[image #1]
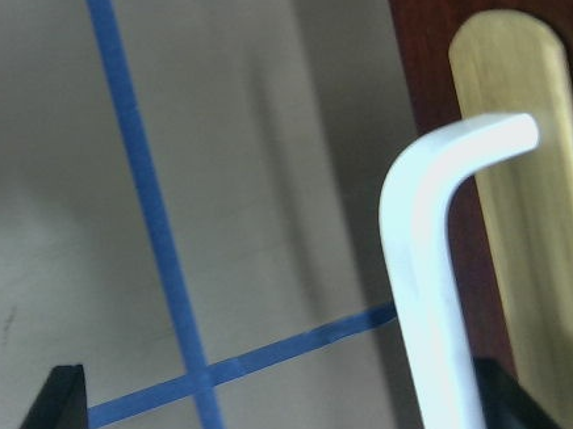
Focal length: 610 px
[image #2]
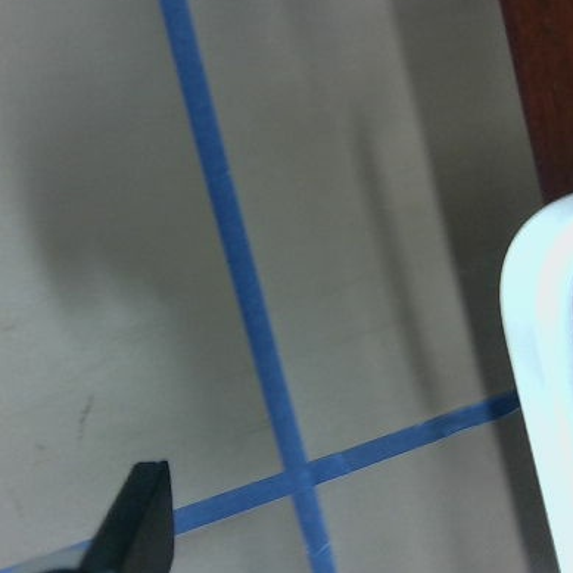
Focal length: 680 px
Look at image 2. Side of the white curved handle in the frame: right.
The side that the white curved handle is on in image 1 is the right.
